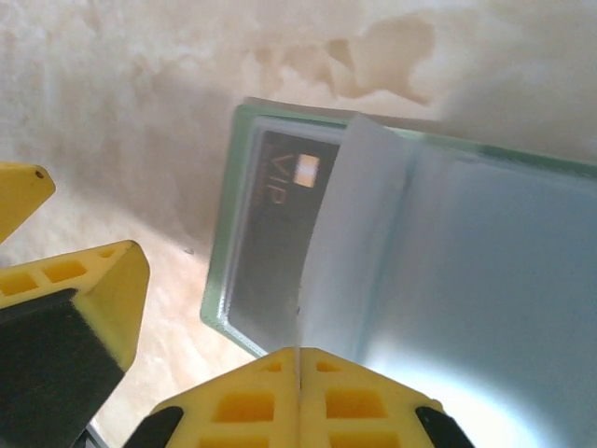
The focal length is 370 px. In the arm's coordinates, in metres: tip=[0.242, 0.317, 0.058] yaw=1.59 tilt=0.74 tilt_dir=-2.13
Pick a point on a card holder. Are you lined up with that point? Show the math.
Card holder: at (504, 243)
Where the gripper would land if lowered straight down: (375, 321)
Gap right in the image ≈ 0.039 m
Gap up in the image ≈ 0.029 m
Image right, in the arm's axes = (cos(yaw), sin(yaw)) = (cos(1.59), sin(1.59)) = (-0.019, 1.000)
Image up, in the arm's axes = (-sin(yaw), cos(yaw)) = (-1.000, -0.019)
Move = gap right · image right + gap up · image up = 0.039 · (-0.019, 1.000) + 0.029 · (-1.000, -0.019) = (-0.030, 0.038) m
Goal = tip + move = (0.242, 0.317) + (-0.030, 0.038) = (0.212, 0.355) m
Distance to move = √((-0.030)² + 0.038²) = 0.048 m
Lined up (within 0.02 m)? 0.048 ≥ 0.02, so no
